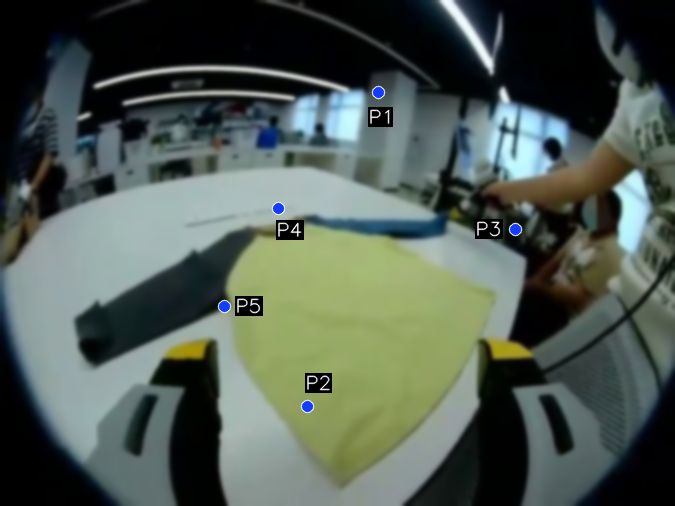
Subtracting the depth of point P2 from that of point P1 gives 139in.
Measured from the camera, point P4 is 22in away.
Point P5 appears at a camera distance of 10in.
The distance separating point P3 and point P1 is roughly 146in.
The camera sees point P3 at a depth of 67in.
